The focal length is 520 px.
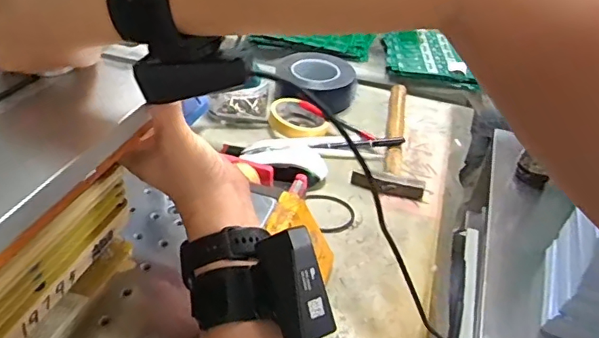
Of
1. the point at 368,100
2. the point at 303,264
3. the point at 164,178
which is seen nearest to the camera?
the point at 303,264

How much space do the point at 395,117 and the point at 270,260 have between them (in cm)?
55.6

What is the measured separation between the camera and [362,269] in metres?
0.576

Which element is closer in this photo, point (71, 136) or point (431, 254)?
point (71, 136)

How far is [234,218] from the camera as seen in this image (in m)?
0.369

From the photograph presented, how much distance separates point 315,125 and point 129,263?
43.8 cm

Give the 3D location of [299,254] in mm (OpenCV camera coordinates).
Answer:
(0, 53, 321)

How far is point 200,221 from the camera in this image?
36.4cm

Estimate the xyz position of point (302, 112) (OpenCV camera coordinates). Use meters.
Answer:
(0.005, -0.090, 0.827)

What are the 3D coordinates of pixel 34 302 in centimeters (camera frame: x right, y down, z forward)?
(-17.4, 8.8, 34.2)

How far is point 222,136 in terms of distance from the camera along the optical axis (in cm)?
78.1

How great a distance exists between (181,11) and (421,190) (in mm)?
469

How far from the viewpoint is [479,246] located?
78.5cm

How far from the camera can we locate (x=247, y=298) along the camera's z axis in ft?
1.112

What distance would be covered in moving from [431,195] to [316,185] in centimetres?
15.4

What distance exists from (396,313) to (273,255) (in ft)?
0.862

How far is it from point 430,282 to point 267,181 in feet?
0.699

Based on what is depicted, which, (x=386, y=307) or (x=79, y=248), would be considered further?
(x=386, y=307)

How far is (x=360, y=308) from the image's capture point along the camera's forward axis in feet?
1.735

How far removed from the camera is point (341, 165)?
0.730 metres

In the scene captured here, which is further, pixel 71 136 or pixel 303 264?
pixel 71 136

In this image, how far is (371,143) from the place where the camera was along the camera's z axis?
2.502 feet

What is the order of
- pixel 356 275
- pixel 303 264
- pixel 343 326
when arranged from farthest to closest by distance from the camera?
1. pixel 356 275
2. pixel 343 326
3. pixel 303 264
